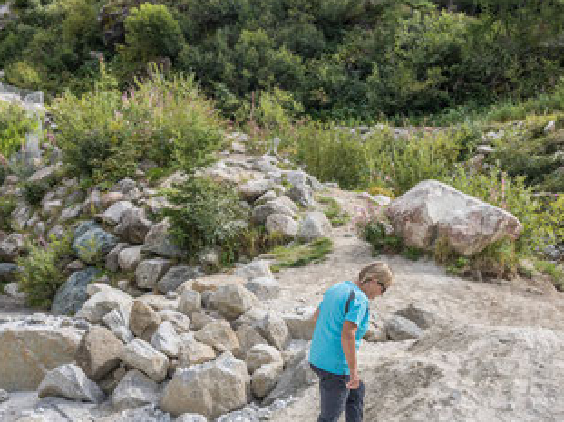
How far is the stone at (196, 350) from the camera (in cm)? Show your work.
Opposite edges: (178, 353), (216, 353)
Physical span ≈ 32.4 cm
Span in pixels = 216 − 178 = 38 px
Focal length ≈ 630 px
Depth = focal length × physical span / span in pixels = 630 × 32.4 / 38 = 537.2 cm
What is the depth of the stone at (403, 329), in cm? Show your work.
Opposite edges: (385, 330), (422, 330)
Physical span ≈ 35.6 cm
Span in pixels = 422 − 385 = 37 px
Depth = focal length × physical span / span in pixels = 630 × 35.6 / 37 = 606.2 cm
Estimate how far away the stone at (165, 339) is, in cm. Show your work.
Opposite edges: (151, 334), (179, 352)
Physical span ≈ 28.4 cm
Span in pixels = √((179 − 151)² + (352 − 334)²) = 33 px
Depth = focal length × physical span / span in pixels = 630 × 28.4 / 33 = 542.2 cm
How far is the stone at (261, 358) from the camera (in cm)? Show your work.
Opposite edges: (245, 362), (280, 351)
Physical span ≈ 31.0 cm
Span in pixels = √((280 − 245)² + (362 − 351)²) = 37 px
Depth = focal length × physical span / span in pixels = 630 × 31.0 / 37 = 527.8 cm
